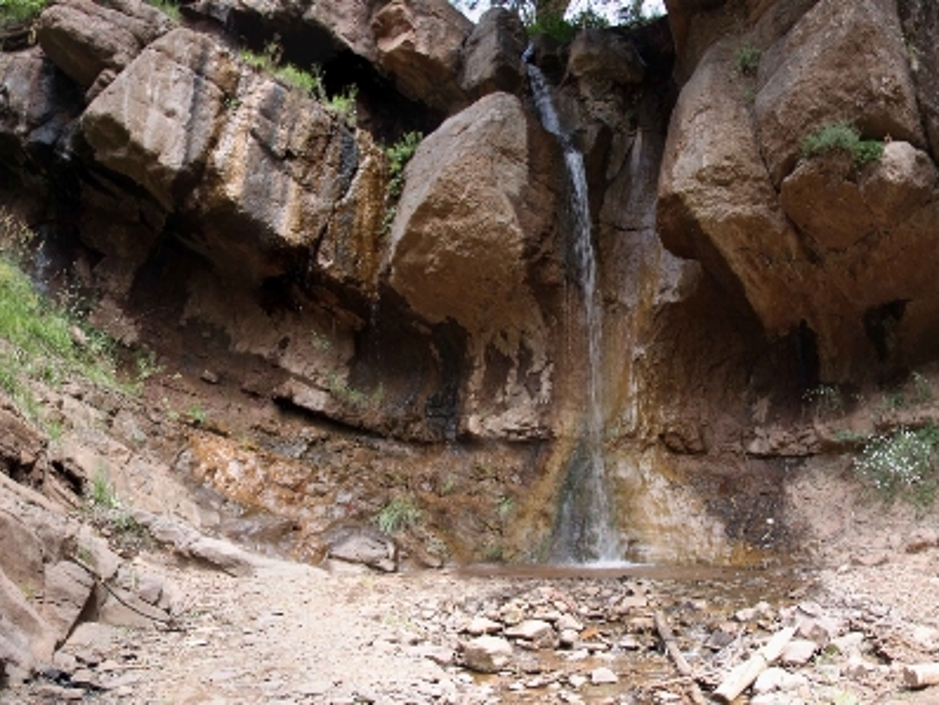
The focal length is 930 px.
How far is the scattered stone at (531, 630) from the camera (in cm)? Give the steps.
Endpoints: (504, 634), (552, 626)
Actual span: about 36.7 cm
Span in pixels = sqrt((552 - 504)^2 + (634 - 626)^2) = 49 px
Distance = focal length * actual span / span in pixels = 930 * 36.7 / 49 = 696.6 cm
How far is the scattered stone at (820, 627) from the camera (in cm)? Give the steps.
Endpoints: (798, 628), (843, 629)
Actual span: about 30.0 cm
Span in pixels = sqrt((843 - 798)^2 + (629 - 628)^2) = 45 px
Distance = focal length * actual span / span in pixels = 930 * 30.0 / 45 = 620.0 cm
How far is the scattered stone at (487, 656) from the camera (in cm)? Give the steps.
Endpoints: (461, 654), (513, 654)
Actual span: about 35.6 cm
Span in pixels = 513 - 461 = 52 px
Distance = focal length * actual span / span in pixels = 930 * 35.6 / 52 = 636.7 cm
